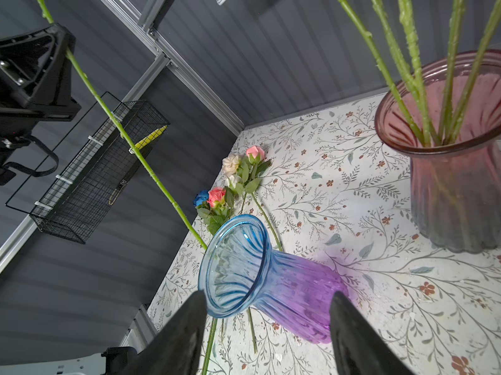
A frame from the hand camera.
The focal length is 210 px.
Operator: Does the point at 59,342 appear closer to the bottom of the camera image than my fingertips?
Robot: yes
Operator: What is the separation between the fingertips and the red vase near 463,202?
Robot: 22.7 centimetres
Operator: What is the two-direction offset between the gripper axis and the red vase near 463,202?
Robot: 19.6 centimetres to the right, then 2.2 centimetres down
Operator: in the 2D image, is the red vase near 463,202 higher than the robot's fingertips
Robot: yes
